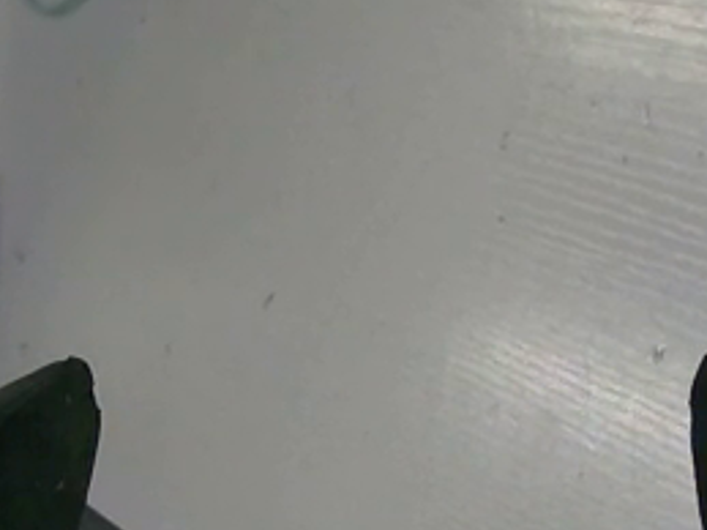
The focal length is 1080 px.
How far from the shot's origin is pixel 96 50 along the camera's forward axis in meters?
0.44

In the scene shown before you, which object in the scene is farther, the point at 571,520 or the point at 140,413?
the point at 140,413

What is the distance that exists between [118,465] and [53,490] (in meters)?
0.30

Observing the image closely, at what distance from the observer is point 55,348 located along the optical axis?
46.1 cm

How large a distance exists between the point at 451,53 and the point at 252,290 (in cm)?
11.3

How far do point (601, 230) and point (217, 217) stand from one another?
159 mm

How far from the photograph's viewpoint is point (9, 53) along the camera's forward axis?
0.49 metres

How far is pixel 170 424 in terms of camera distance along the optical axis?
404 millimetres

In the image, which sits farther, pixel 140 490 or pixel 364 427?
pixel 140 490

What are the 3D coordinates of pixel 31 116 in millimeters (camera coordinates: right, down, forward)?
(-141, -65, 479)

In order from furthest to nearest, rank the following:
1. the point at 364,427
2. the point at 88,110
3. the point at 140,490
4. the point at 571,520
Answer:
the point at 88,110 > the point at 140,490 > the point at 364,427 > the point at 571,520

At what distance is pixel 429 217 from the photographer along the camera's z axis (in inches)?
12.57

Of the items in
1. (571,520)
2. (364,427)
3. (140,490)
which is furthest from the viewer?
(140,490)

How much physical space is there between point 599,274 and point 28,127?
29.6 cm

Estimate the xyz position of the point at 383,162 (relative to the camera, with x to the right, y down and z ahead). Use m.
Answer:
(0.010, -0.032, 0.333)

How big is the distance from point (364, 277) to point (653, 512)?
11.7 centimetres

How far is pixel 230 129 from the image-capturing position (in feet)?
1.26

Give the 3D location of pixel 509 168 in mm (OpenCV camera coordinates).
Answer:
(44, -27, 299)

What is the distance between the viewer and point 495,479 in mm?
301

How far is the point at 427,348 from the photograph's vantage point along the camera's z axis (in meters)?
0.32

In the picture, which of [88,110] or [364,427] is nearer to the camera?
[364,427]

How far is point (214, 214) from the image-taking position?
390mm
